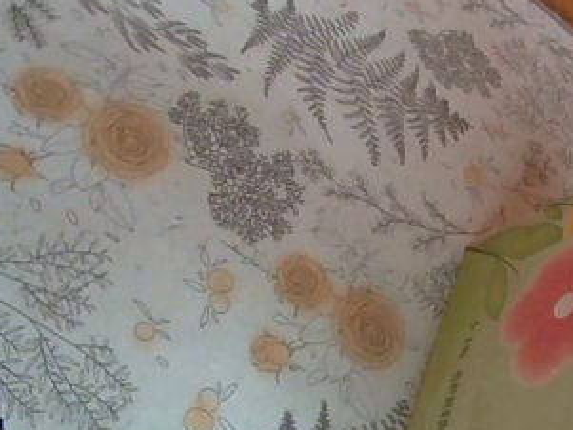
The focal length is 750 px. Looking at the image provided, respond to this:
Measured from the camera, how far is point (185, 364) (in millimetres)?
318

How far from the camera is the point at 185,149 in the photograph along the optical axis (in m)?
0.356

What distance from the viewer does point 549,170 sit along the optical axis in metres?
0.481

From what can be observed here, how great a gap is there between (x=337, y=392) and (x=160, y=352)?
0.085m

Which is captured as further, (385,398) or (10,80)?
(385,398)

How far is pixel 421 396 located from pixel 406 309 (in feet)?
0.147

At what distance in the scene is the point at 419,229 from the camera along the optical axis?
408 mm

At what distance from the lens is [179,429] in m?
0.307

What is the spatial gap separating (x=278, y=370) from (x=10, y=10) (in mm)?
205

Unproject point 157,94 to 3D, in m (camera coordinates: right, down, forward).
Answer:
(-0.063, -0.059, 0.360)

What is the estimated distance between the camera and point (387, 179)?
41.0cm

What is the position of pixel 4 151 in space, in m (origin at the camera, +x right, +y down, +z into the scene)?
(-0.118, -0.027, 0.314)

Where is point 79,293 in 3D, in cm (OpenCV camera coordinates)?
(-8.4, 3.1, 30.7)

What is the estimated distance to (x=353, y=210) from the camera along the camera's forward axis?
0.391m

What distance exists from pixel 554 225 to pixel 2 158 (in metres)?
0.248

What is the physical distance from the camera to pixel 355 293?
0.372 m

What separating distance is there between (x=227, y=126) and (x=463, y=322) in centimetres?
15.1

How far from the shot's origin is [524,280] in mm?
339

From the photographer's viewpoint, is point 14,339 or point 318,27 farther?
point 318,27

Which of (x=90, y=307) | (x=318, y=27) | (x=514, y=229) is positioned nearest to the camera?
(x=90, y=307)

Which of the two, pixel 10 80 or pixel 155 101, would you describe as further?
pixel 155 101

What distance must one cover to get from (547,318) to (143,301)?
167 mm

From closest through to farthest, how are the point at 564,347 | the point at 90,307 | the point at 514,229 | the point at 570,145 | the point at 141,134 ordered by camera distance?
1. the point at 564,347
2. the point at 90,307
3. the point at 141,134
4. the point at 514,229
5. the point at 570,145
